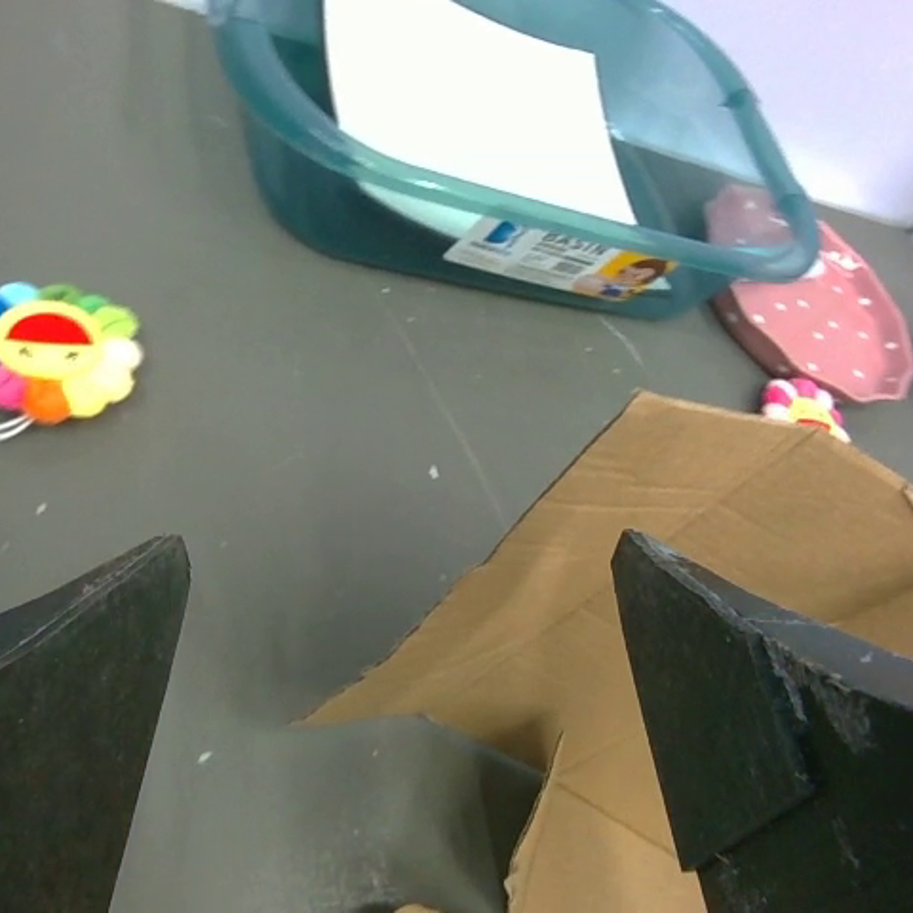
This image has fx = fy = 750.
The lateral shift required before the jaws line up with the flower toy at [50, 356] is 0.130 m to the left.
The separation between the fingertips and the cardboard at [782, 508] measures 0.105 m.
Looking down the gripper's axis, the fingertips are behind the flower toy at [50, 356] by 0.125 m.
